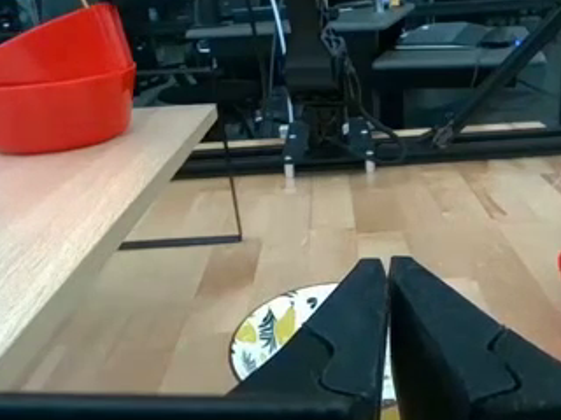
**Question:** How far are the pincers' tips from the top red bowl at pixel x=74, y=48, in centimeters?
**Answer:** 33.9 cm

